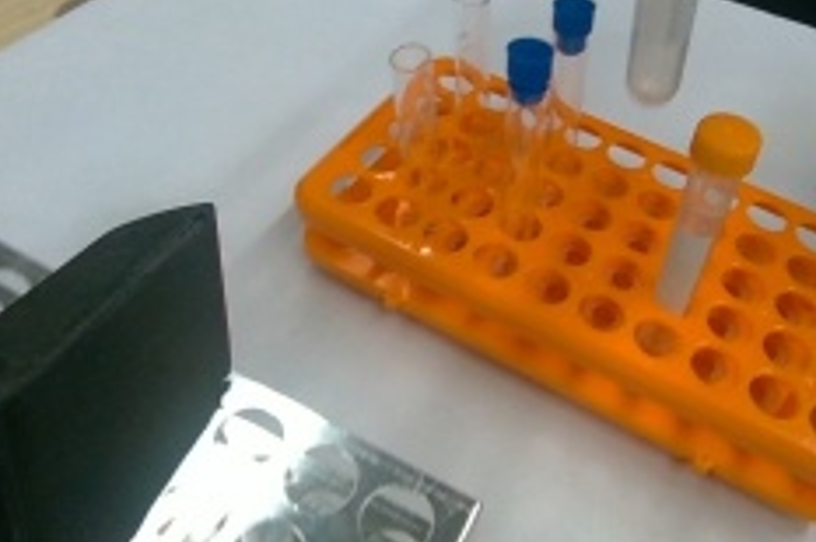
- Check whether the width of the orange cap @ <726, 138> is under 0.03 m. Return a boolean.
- true
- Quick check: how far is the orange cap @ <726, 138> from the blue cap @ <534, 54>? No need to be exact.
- about 0.07 m
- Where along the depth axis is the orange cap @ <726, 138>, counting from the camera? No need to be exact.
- about 0.24 m
